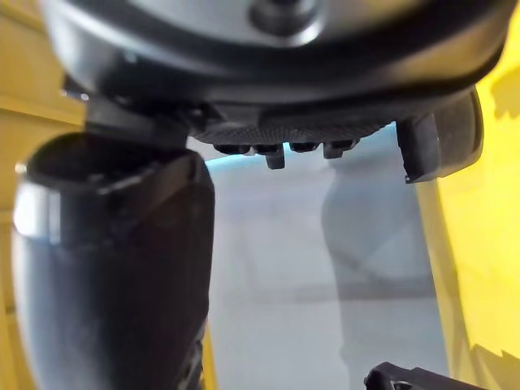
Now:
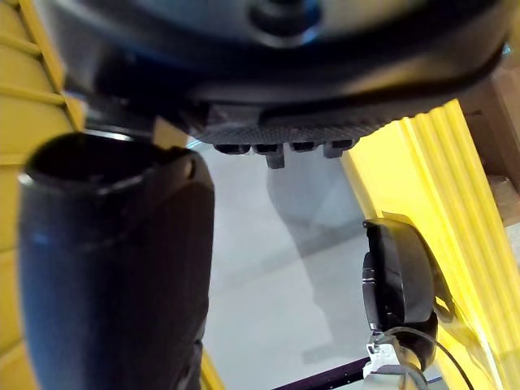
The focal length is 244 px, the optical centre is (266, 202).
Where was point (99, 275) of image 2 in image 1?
on the gripper
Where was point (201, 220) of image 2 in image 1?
on the gripper
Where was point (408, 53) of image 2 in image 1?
on the gripper
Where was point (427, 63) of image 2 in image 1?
on the gripper
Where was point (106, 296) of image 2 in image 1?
on the gripper
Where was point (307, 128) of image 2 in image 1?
on the gripper
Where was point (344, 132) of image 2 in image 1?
on the gripper
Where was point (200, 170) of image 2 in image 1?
on the gripper
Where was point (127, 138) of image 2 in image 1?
moved
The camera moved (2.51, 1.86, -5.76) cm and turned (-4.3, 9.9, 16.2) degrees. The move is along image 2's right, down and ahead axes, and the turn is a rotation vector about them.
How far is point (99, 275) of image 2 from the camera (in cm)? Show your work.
Match in image 1: it moves with the camera, so can't triangulate
Estimated depth ~ 4.4 cm
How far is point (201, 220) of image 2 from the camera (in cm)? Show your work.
Match in image 1: it moves with the camera, so can't triangulate
Estimated depth ~ 7.0 cm
